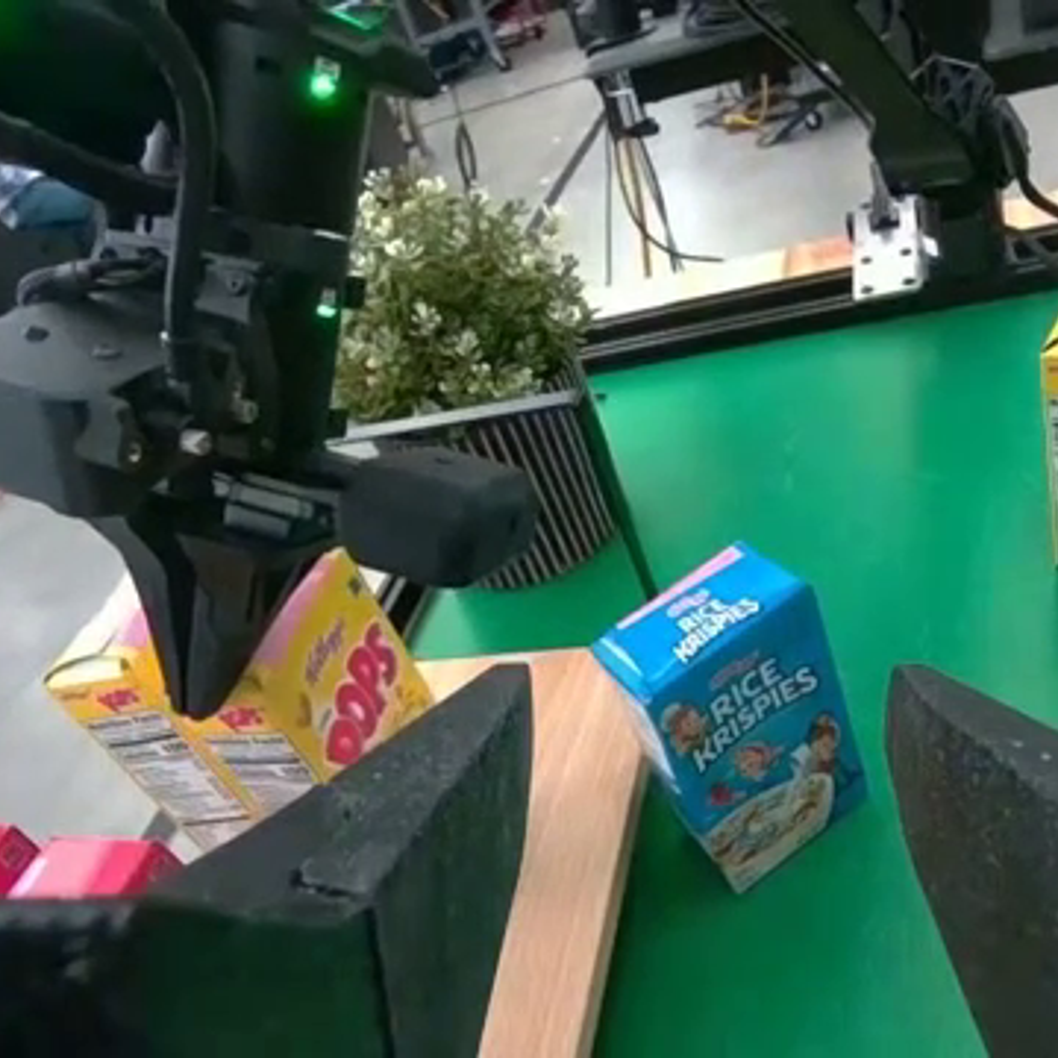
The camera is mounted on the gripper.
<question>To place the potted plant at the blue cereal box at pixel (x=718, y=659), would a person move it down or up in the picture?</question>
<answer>down</answer>
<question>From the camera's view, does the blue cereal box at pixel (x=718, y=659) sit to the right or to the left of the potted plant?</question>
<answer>right</answer>
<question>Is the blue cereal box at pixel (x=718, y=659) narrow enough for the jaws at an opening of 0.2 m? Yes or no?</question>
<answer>yes</answer>
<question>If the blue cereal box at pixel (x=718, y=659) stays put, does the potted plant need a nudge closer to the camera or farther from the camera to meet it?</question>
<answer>closer</answer>
